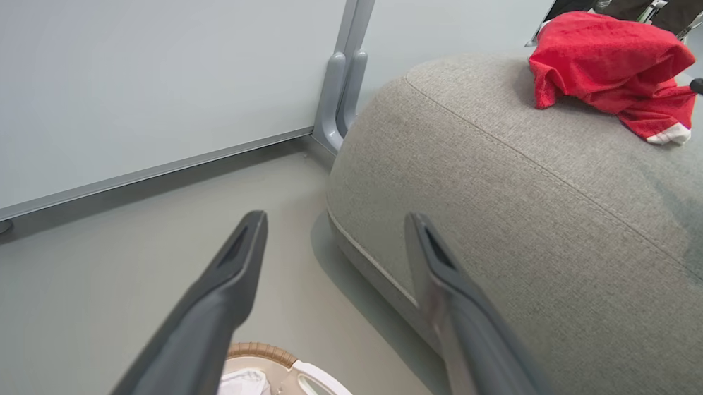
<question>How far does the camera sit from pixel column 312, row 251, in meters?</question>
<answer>~0.584 m</answer>
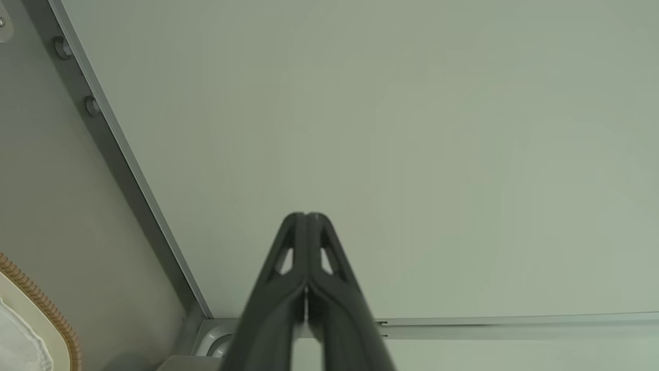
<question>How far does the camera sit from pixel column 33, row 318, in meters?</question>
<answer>~0.375 m</answer>
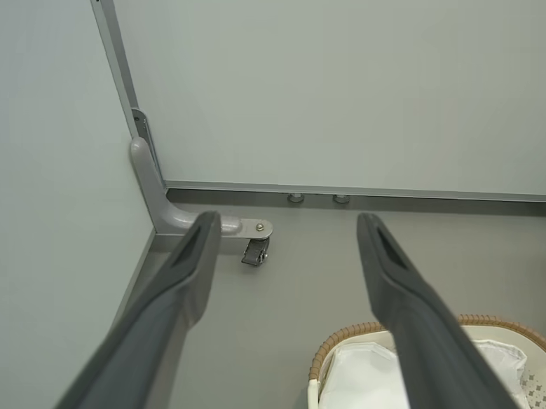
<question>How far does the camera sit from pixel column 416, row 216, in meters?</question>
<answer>~0.756 m</answer>
